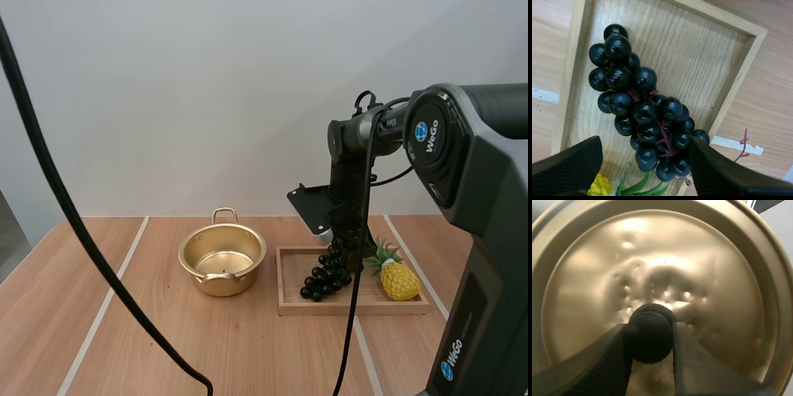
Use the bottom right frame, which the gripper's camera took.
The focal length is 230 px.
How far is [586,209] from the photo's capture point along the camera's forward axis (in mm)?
136

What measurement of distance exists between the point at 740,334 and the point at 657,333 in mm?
55

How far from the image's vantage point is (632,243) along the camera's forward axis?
143 millimetres

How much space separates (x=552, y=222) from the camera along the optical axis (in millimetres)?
137

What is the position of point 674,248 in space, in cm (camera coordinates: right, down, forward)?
(0.7, -3.1, 14.1)

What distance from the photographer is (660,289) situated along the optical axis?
0.143 m

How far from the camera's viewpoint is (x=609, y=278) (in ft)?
0.475

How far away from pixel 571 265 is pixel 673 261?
0.064 m

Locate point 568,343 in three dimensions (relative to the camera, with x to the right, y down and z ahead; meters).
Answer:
(-0.060, 0.029, 0.153)

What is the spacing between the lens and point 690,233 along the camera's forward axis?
0.141 m

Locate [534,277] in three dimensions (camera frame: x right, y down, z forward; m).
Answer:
(-0.077, -0.013, 0.142)

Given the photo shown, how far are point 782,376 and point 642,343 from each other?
85mm

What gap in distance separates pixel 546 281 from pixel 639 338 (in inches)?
2.86

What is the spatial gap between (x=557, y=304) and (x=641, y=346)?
0.215 feet

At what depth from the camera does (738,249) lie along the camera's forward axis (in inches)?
5.43

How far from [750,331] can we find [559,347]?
0.400 ft

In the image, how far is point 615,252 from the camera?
144 millimetres

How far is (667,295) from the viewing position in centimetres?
14.3
